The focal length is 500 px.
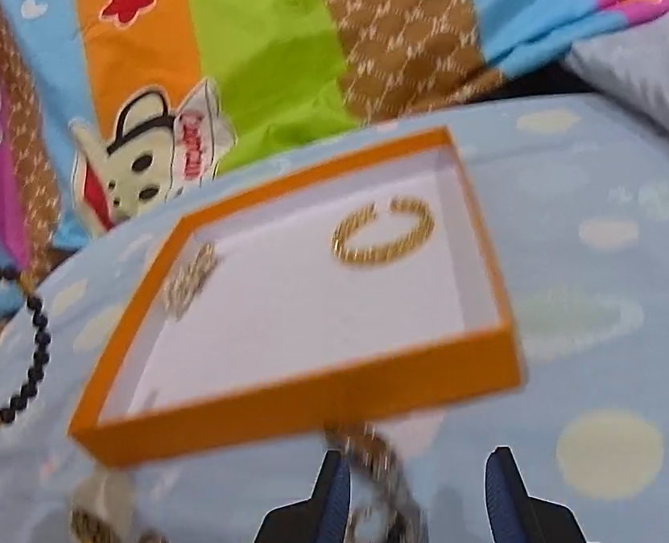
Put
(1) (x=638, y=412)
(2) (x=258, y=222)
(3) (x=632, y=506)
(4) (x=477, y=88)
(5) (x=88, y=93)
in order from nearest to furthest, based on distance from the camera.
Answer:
1. (3) (x=632, y=506)
2. (1) (x=638, y=412)
3. (2) (x=258, y=222)
4. (4) (x=477, y=88)
5. (5) (x=88, y=93)

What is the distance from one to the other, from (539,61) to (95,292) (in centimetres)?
44.7

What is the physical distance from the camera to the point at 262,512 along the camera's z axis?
0.172m

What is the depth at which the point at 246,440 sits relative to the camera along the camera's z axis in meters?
0.200

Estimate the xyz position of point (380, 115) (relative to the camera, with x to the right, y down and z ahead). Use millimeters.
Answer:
(40, -151, 464)

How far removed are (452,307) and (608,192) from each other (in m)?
0.119

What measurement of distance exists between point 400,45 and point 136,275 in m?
0.328

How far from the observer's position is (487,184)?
300 mm

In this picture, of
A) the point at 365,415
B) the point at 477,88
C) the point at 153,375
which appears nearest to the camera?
the point at 365,415

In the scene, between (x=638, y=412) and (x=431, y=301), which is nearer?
(x=638, y=412)

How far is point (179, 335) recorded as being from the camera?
0.970 feet

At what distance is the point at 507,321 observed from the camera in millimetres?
159

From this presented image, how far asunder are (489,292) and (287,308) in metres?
0.111

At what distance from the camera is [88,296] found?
16.19 inches

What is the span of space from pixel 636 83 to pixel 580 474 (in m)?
0.290

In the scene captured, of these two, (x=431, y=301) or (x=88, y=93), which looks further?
(x=88, y=93)

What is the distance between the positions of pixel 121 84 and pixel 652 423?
577 millimetres

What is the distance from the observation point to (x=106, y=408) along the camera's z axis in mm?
238

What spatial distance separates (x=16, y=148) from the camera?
24.28 inches

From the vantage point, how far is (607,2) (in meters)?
0.399

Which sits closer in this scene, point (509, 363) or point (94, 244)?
point (509, 363)

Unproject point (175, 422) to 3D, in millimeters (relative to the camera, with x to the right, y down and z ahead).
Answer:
(-69, 61, 196)

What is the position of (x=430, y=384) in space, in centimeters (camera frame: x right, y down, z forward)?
(3.4, 4.0, 17.4)
